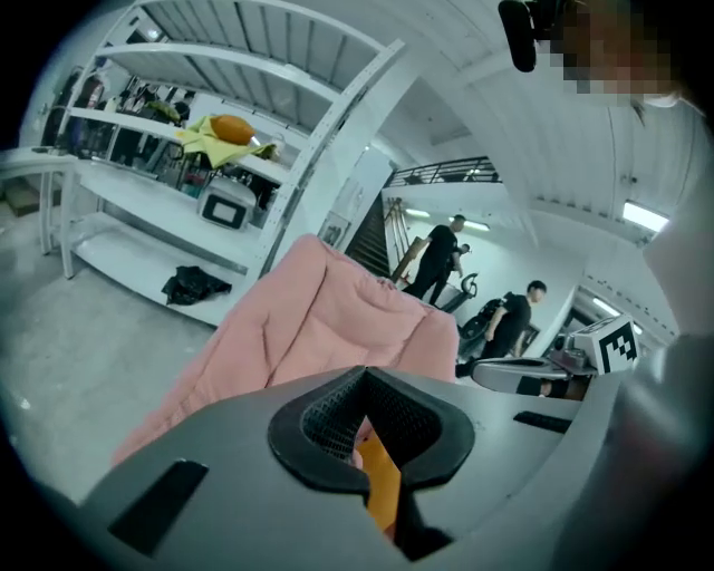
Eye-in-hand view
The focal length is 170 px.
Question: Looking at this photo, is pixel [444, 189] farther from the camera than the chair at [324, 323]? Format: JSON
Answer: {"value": true}

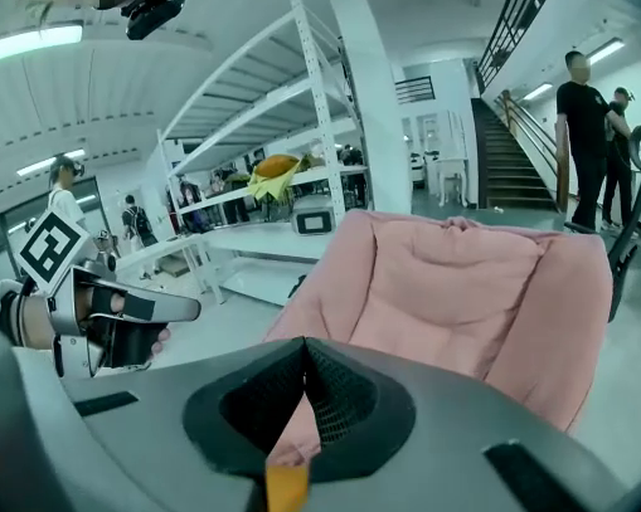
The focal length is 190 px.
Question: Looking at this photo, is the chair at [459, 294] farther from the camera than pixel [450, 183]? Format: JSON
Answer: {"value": false}

